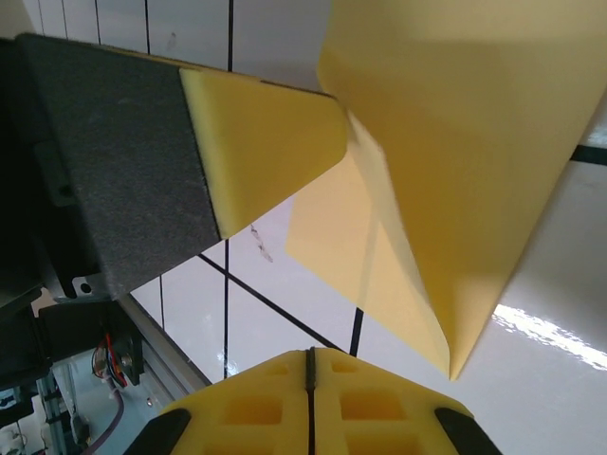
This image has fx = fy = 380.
The off-center distance of the paper at column 472, row 97 from the gripper centerline is 4.7 centimeters right.
The along-axis distance from the fingertips to the paper at column 472, row 97 works out to 4.6 centimeters.
To point right at the paper at column 472, row 97, the image-frame shift for the gripper is up.
